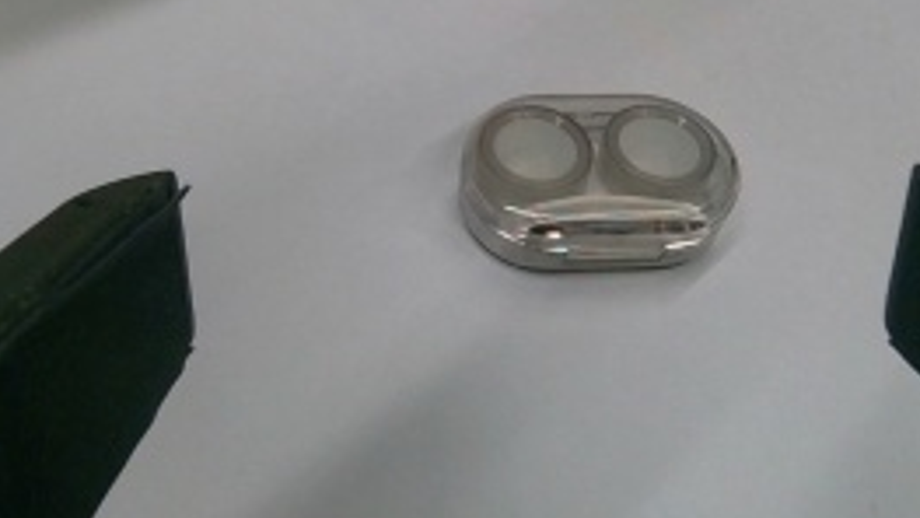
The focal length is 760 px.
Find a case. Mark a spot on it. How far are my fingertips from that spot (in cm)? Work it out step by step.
Where the fingertips would meet: pixel (523, 204), depth: about 11.4 cm
Case: pixel (599, 187), depth: about 17.0 cm
Ahead = object depth - fingertip depth = 17.0 - 11.4 = 5.6 cm
Right of the fingertips: about 2.2 cm
Down from the fingertips: about 0.0 cm
Distance = sqrt(ahead^2 + right^2 + down^2) = sqrt(5.6^2 + 2.2^2 + 0.0^2) = 6.0 cm
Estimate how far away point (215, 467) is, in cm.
14.0
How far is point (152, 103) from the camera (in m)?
0.196
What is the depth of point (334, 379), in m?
0.153
